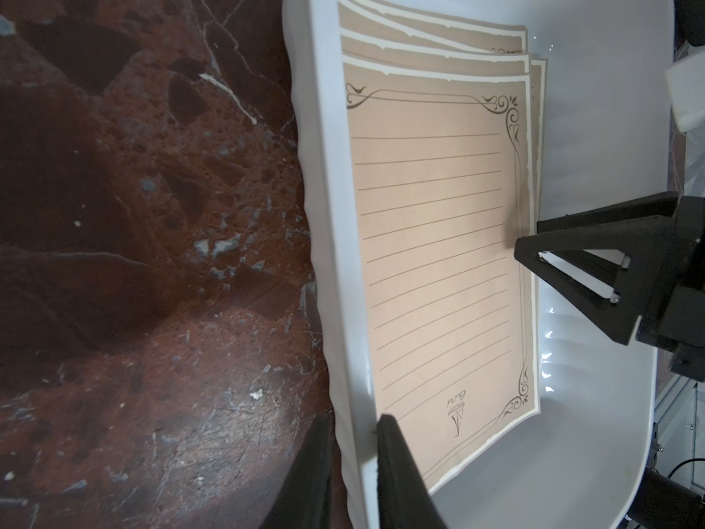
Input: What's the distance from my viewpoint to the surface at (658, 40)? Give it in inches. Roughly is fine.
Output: 7 inches
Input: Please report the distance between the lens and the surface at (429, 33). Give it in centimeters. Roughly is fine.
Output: 17 centimeters
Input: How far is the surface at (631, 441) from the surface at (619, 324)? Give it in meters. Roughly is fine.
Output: 0.12 meters
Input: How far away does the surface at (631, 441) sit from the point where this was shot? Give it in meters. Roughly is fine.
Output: 0.22 meters
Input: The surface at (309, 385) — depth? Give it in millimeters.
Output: 162 millimeters
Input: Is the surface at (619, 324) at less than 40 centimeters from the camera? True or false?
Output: true
